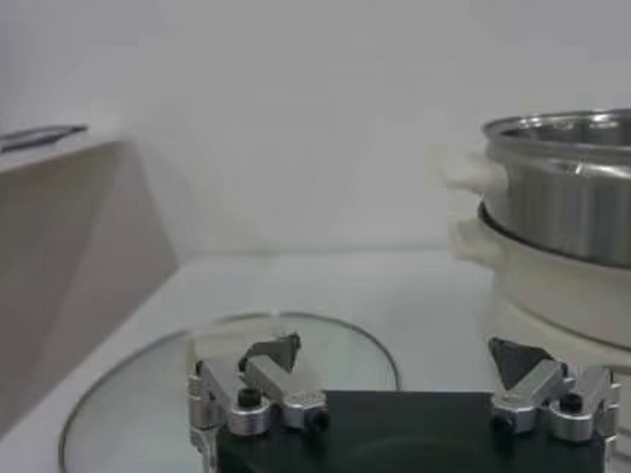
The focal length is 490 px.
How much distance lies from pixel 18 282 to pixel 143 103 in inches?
15.05

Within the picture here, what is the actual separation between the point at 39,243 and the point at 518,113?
0.776 m

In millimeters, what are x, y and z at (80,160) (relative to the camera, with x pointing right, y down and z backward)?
(-349, -114, -780)

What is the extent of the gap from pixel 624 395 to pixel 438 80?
1.611 ft

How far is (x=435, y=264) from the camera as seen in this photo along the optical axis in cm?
68.6

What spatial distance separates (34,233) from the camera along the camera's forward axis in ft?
2.749

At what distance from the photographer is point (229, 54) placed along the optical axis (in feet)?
2.301

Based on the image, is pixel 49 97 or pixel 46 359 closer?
pixel 49 97

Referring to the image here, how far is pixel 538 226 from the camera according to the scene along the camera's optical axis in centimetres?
31.8

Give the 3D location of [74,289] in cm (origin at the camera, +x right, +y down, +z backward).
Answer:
(-39.3, 8.8, -86.4)

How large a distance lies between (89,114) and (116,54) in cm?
10.0

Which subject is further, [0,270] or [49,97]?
[0,270]

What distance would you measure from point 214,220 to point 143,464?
433mm

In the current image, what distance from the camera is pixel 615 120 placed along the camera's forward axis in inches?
17.72

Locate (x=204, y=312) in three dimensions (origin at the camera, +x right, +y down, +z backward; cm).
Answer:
(-13.7, 9.5, -63.8)

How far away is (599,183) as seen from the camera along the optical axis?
0.273m

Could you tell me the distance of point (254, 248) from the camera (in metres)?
0.795

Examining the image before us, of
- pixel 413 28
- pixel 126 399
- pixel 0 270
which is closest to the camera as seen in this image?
pixel 126 399

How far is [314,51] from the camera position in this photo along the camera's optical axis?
683mm

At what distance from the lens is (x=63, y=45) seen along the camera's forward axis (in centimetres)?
73.3

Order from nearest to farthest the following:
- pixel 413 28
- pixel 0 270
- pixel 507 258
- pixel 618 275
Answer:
pixel 618 275 → pixel 507 258 → pixel 413 28 → pixel 0 270

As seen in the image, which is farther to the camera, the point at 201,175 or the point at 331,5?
the point at 201,175

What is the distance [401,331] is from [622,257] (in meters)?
0.289
